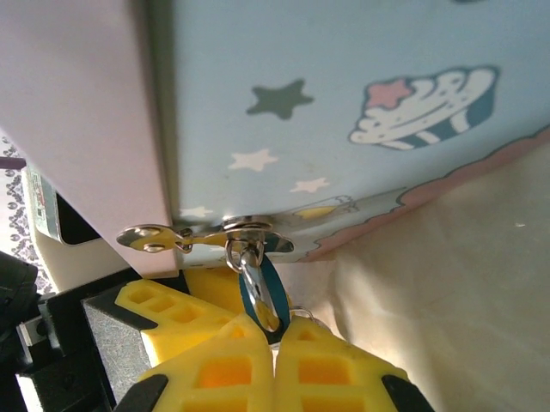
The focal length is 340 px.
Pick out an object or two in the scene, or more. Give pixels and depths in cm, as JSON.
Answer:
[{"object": "tin box", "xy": [344, 112], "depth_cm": 4.9}, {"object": "padlock", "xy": [260, 296], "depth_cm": 9.0}, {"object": "hasp", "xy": [202, 236], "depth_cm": 9.7}]

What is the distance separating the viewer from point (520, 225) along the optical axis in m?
0.06

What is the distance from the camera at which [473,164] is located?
0.219 feet

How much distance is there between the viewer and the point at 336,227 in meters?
0.10

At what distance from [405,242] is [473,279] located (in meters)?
0.03

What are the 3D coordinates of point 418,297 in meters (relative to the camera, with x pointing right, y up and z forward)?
(0.037, -0.023, 0.087)

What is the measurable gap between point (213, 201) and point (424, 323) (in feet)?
0.20

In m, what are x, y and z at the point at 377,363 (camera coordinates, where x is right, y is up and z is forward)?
(0.020, -0.031, 0.067)

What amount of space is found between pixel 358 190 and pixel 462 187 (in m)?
0.02

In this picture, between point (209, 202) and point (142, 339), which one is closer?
point (209, 202)

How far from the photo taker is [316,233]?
4.31 inches

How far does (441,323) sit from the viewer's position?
0.08 m

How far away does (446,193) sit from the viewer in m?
0.08

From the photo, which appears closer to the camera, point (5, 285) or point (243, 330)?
point (243, 330)

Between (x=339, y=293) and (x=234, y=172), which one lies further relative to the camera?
(x=339, y=293)

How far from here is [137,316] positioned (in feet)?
0.38

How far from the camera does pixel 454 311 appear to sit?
7.5 centimetres

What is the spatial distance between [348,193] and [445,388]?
5.1 cm
